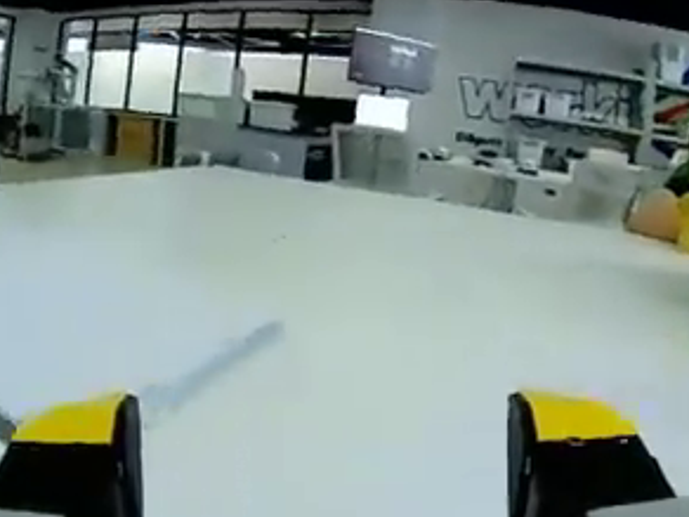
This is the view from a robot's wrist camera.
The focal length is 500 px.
How far away does point (390, 284) sit from the point where this was shot? (in inches) Just the number.
21
How far is point (390, 284) located from point (307, 343)? (in inches) Just the number.
7
Which is nearer to the camera, would you say: point (307, 360) or point (508, 107)?
point (307, 360)
Measure how far point (508, 107) and point (307, 360) are from each other. (in inches) Just the number.
206
